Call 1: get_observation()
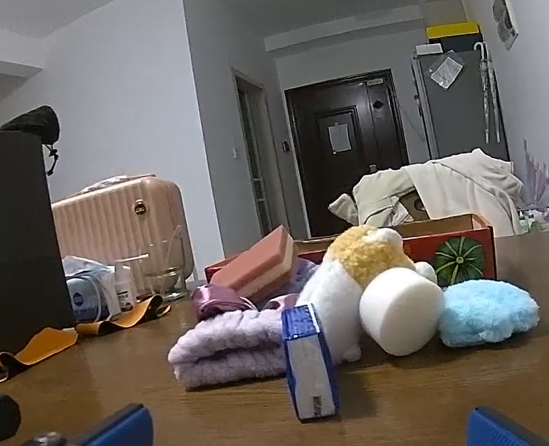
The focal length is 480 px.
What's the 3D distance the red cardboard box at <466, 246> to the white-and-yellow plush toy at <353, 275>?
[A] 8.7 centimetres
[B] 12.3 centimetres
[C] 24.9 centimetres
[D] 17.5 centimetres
D

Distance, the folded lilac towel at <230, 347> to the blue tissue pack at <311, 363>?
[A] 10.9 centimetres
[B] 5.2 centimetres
A

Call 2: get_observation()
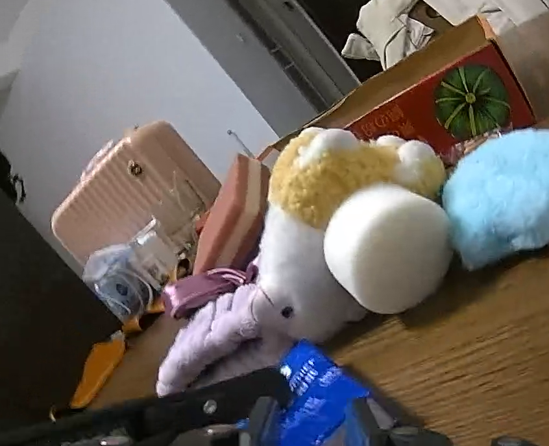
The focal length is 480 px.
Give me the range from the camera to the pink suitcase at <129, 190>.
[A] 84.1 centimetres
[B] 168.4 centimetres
A

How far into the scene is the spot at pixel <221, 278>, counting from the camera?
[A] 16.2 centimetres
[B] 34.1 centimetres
B

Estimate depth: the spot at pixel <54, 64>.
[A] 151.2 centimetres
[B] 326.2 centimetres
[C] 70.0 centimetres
B

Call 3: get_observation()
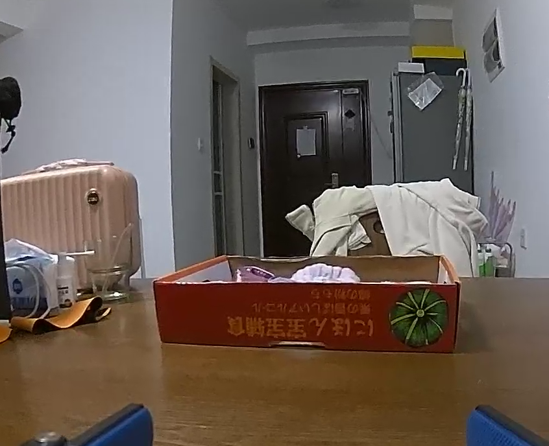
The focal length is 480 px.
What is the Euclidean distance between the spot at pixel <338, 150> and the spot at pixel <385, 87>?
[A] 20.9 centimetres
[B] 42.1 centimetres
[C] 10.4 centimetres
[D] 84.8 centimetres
D

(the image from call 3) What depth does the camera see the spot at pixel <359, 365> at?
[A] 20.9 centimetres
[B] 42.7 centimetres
B

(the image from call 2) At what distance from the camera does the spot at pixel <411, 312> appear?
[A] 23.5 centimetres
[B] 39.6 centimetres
A

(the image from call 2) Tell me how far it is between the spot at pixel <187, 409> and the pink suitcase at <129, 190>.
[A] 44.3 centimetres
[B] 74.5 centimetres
B

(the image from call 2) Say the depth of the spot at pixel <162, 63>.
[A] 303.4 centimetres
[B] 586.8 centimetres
A

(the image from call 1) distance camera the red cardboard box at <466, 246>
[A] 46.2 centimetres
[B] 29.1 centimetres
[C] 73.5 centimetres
A

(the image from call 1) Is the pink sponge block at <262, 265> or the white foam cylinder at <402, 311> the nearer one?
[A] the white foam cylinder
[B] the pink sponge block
A

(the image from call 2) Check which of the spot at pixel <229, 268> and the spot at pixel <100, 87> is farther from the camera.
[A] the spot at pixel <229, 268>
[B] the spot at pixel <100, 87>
B

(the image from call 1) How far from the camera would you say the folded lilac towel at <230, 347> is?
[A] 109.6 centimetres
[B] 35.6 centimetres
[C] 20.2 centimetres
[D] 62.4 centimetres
B

